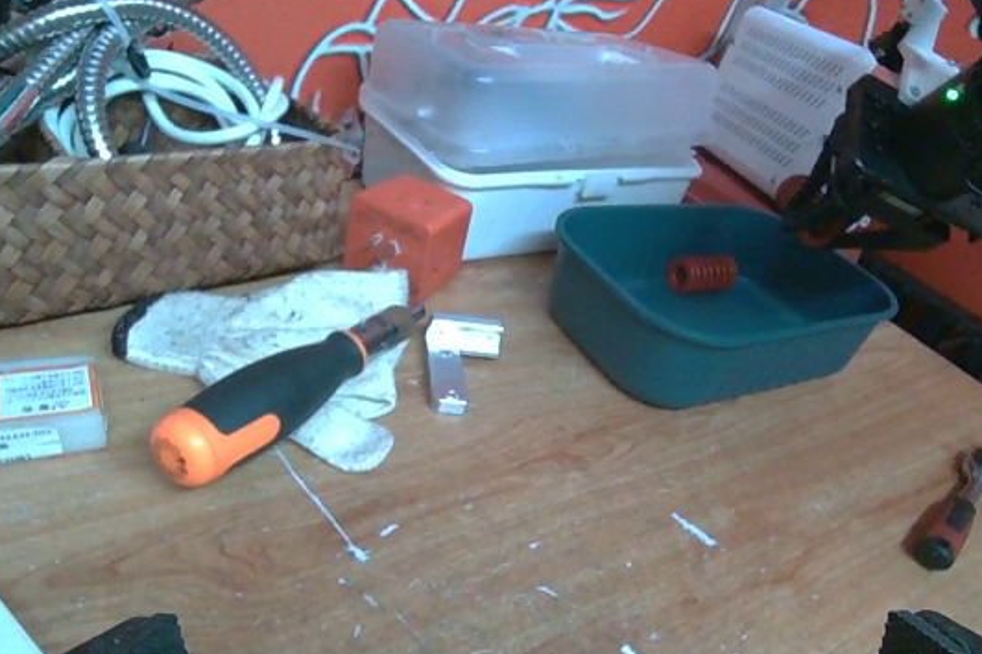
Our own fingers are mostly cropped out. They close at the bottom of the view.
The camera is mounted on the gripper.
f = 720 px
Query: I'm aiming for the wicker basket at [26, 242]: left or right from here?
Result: left
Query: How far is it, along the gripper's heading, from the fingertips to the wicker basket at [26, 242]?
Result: 26.4 cm
